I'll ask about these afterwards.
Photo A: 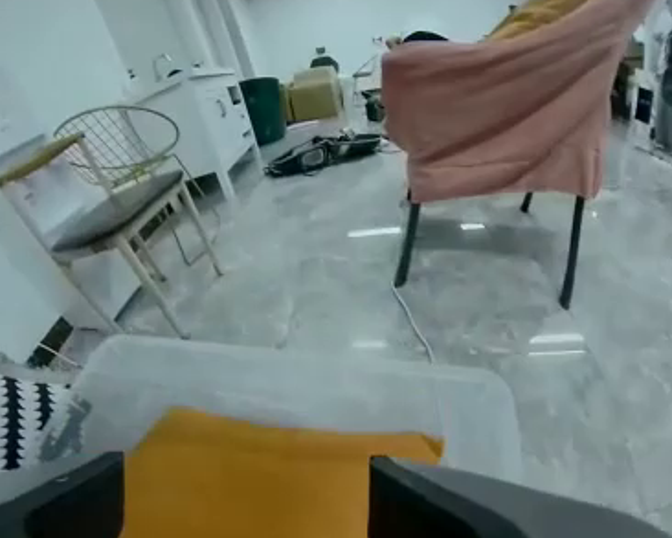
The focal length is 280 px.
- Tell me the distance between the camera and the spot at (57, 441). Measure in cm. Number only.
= 22.4
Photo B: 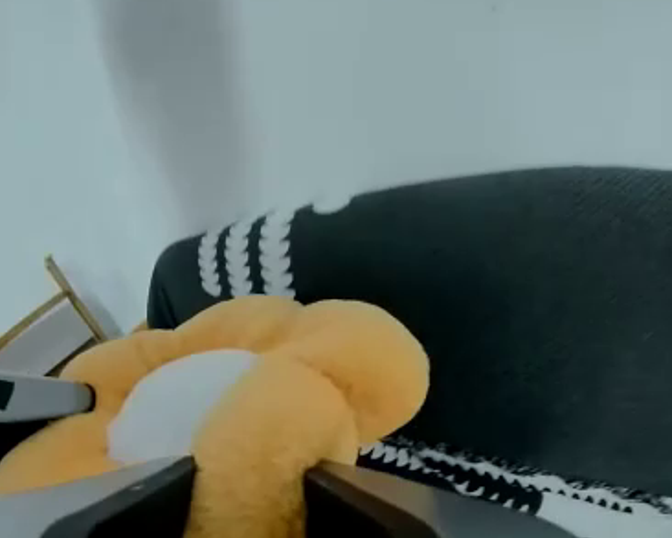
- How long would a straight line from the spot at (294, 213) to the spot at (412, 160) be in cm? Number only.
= 13.5
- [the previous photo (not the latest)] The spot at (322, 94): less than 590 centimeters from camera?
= Yep
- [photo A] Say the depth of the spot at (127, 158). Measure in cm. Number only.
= 135.6
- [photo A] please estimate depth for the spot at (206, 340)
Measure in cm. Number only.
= 75.7
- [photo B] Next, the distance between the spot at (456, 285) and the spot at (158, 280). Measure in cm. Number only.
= 49.5
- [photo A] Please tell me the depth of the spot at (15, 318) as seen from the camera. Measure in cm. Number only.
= 58.4
